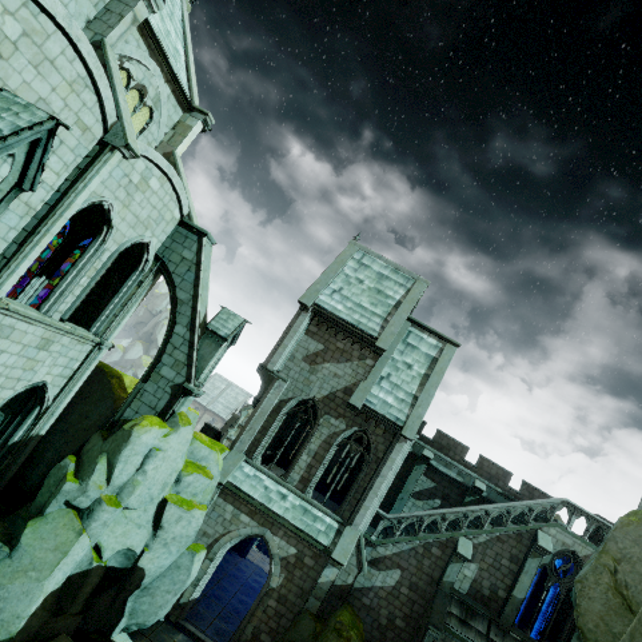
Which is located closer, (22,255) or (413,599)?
(22,255)

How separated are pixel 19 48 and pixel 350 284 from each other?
55.9 feet

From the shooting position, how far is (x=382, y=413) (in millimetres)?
21618

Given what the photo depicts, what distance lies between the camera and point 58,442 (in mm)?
18443

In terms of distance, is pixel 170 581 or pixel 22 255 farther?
pixel 170 581

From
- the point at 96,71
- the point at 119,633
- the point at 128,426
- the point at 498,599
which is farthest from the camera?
the point at 498,599

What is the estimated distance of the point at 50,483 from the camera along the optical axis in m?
15.7

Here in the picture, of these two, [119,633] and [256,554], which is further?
[256,554]

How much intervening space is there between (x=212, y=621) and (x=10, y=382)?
581 inches

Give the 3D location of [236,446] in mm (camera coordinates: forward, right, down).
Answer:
(22007, -4182, 6422)

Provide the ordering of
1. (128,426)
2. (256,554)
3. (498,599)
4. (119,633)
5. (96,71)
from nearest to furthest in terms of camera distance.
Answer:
1. (96,71)
2. (128,426)
3. (119,633)
4. (498,599)
5. (256,554)

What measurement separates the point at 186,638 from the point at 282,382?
12.1 meters

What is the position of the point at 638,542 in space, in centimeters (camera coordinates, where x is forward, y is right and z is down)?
(1058, 846, 590)

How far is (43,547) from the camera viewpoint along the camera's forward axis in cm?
1442

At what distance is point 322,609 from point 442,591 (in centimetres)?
575

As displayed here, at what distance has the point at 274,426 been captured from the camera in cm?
2233

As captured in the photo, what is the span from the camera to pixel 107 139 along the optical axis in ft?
46.7

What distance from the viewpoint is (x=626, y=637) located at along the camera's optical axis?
5.16m

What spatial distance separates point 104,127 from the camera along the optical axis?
14233 millimetres

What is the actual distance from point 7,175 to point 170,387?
11.6 metres

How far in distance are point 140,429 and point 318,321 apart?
1077cm

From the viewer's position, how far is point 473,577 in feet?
66.0

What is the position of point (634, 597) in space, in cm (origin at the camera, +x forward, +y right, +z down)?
(974, 771, 679)
